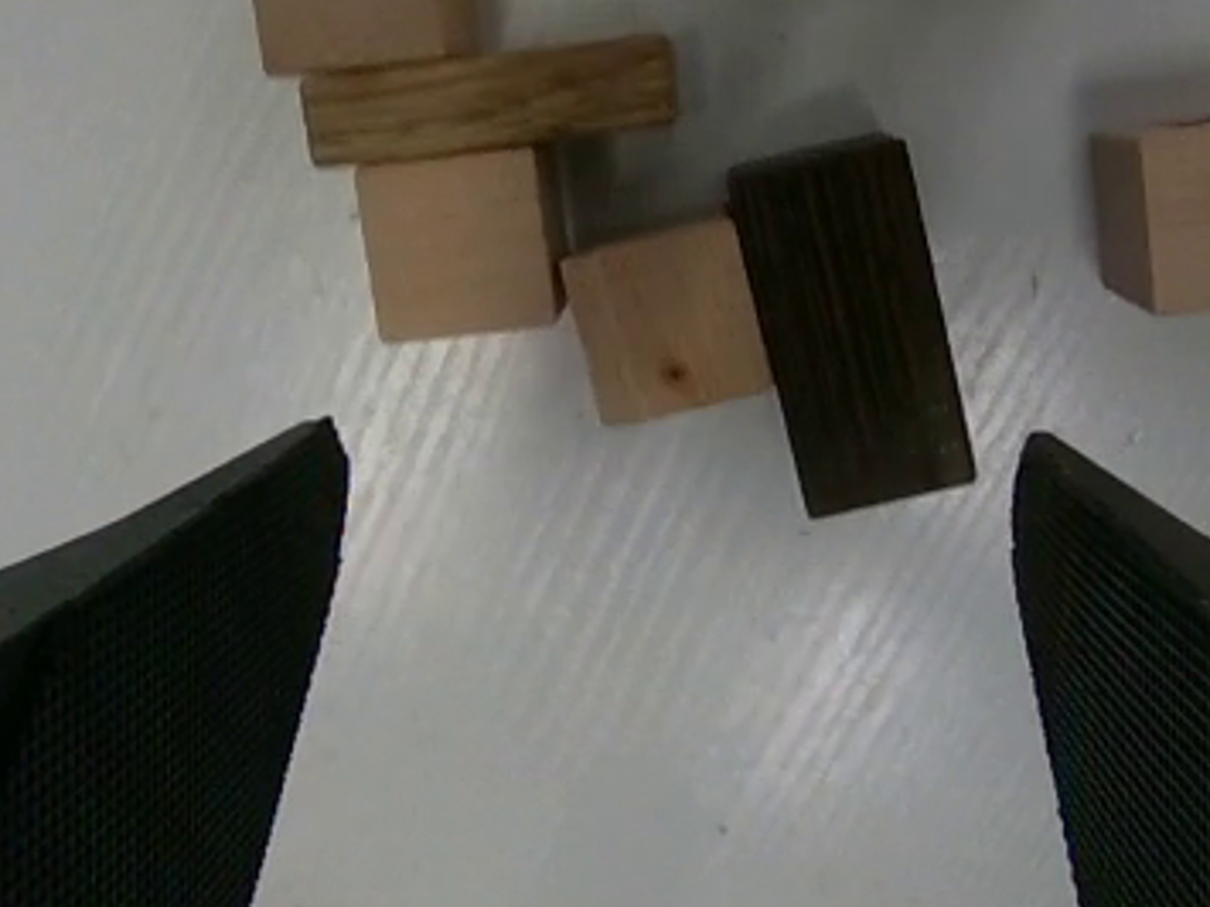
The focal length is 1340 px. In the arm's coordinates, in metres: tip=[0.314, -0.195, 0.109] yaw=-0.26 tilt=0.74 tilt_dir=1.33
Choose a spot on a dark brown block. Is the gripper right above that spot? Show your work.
Dark brown block: pixel (833, 230)
Where the gripper would land: (697, 345)
Gap right in the image ≈ 0.022 m
Gap up in the image ≈ 0.019 m
Image right, in the arm's axes = (cos(yaw), sin(yaw)) = (cos(-0.26), sin(-0.26)) = (0.966, -0.257)
Image up, in the arm's axes = (-sin(yaw), cos(yaw)) = (0.257, 0.966)
Move = gap right × image right + gap up × image up = 0.022 × (0.966, -0.257) + 0.019 × (0.257, 0.966) = (0.026, 0.013) m
Target = tip + move = (0.314, -0.195) + (0.026, 0.013) = (0.340, -0.182) m
Distance to move = √(0.026² + 0.013²) = 0.029 m
Lined up (within 0.02 m)? 0.029 ≥ 0.02, so no
